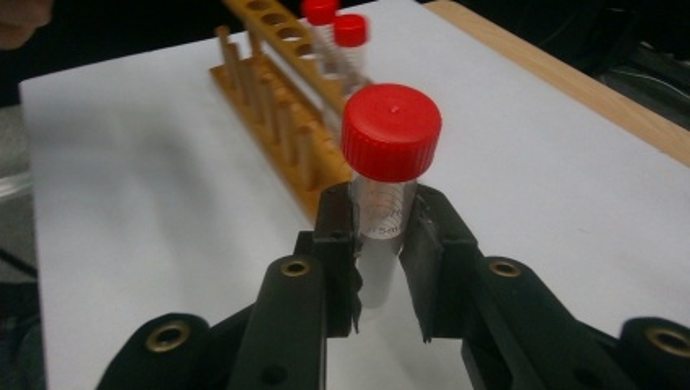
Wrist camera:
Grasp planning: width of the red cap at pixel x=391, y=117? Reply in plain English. The real width of the red cap at pixel x=391, y=117 is roughly 1.6 cm.
